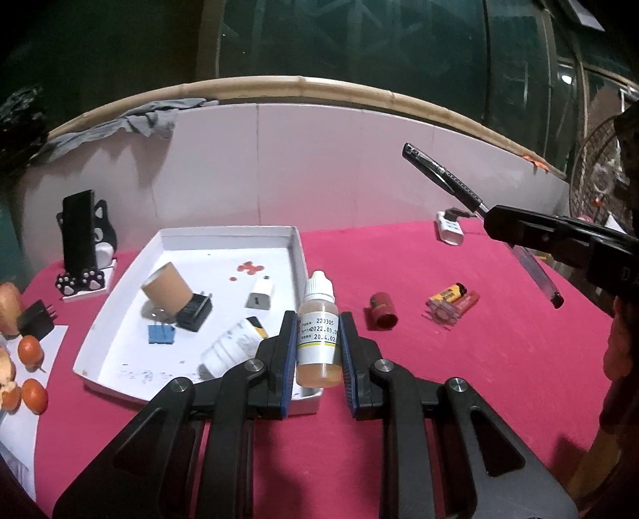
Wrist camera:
- deeper of the point at x=187, y=162 and the point at x=151, y=289: point at x=187, y=162
- camera range gap the point at x=501, y=109 over the point at x=407, y=381 (cm): 52.0
- viewer distance to the point at x=124, y=230 (cm): 35.9
- camera proximity the point at x=514, y=180 vs the point at x=189, y=163: point at x=189, y=163
- straight-line distance the point at x=514, y=180 to the point at x=407, y=381 (cm): 98.6
